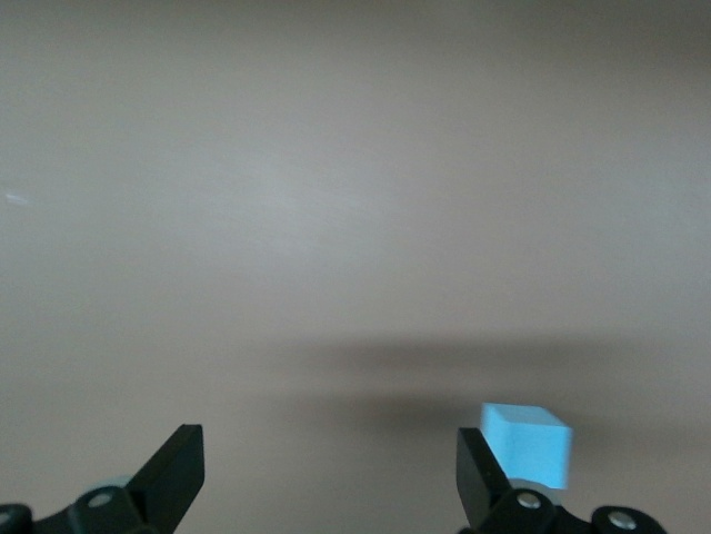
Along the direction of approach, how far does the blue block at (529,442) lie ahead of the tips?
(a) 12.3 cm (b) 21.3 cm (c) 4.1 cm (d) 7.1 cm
(b)
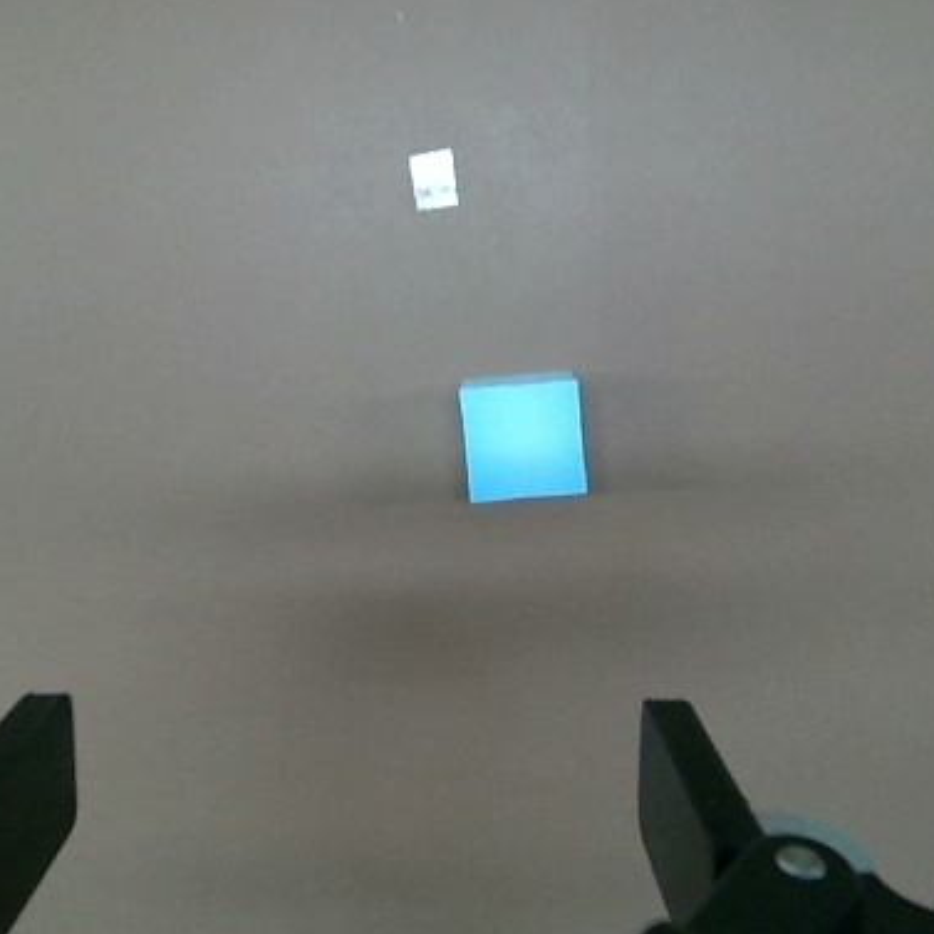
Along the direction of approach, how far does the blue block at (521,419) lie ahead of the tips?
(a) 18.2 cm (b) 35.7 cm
(b)
